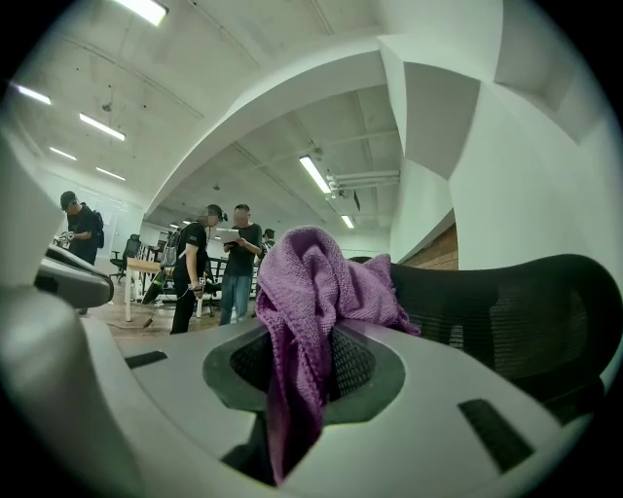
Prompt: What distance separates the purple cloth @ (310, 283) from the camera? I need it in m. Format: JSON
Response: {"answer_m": 0.100}

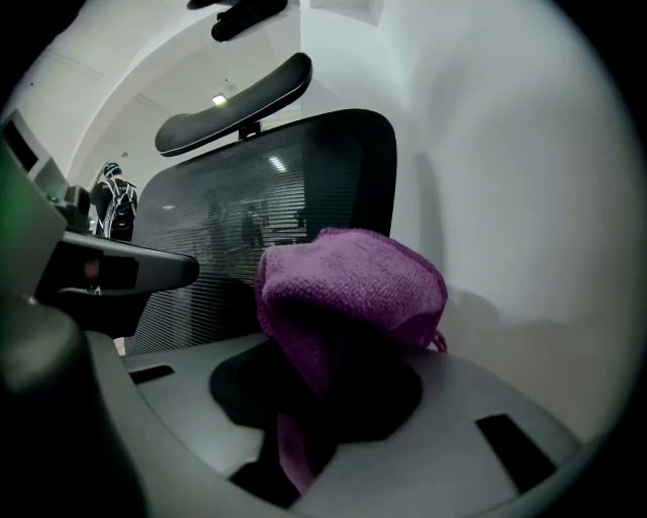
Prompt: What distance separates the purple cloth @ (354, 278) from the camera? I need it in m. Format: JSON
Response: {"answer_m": 0.063}

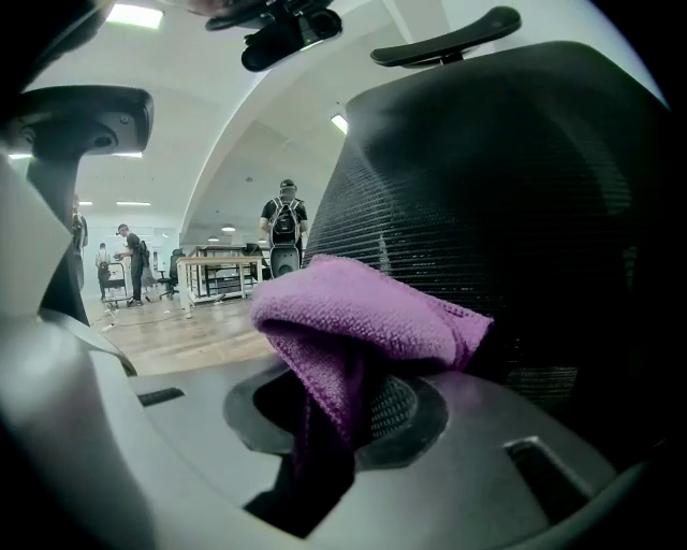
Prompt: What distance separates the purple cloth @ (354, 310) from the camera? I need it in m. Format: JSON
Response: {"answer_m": 0.076}

